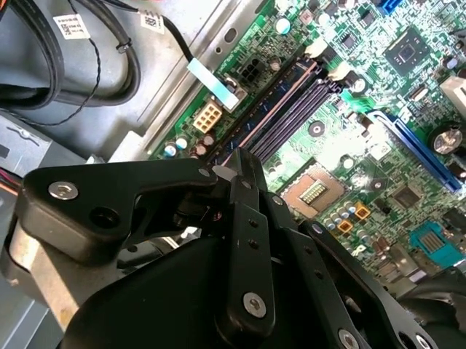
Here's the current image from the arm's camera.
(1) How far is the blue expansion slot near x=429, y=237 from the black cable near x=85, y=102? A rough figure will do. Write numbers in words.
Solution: two hundred eighty-five millimetres
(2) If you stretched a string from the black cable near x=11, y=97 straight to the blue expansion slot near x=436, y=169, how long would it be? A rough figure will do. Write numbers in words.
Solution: two hundred ninety-four millimetres
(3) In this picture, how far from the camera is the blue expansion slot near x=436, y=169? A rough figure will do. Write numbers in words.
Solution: two hundred fifteen millimetres
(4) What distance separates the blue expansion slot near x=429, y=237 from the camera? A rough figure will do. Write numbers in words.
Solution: two hundred forty-six millimetres
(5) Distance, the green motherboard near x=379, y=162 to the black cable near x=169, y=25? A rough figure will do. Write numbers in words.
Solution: one hundred seventy-nine millimetres
